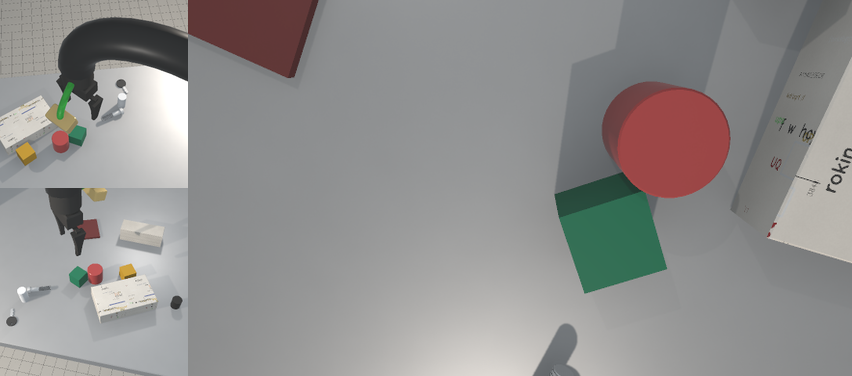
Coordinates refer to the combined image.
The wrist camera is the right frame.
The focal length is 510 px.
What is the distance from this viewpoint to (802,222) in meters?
0.20

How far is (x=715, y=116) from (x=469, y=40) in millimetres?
106

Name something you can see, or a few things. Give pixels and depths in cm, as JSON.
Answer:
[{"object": "cylinder", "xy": [666, 137], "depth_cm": 18.8}, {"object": "cube", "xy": [609, 232], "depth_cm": 20.5}]

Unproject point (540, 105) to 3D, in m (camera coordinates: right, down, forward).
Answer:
(0.009, -0.037, 0.228)

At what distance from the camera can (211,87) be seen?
0.745 ft

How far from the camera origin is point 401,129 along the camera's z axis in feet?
0.76

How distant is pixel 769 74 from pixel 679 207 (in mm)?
69

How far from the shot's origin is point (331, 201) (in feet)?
0.79

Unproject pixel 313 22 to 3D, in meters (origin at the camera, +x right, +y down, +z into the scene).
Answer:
(-0.089, -0.071, 0.220)

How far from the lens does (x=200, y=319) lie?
0.844ft

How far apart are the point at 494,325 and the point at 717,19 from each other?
0.574 ft

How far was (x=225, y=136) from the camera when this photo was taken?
233mm

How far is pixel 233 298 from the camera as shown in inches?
10.00

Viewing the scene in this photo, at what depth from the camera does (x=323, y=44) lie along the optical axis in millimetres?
222
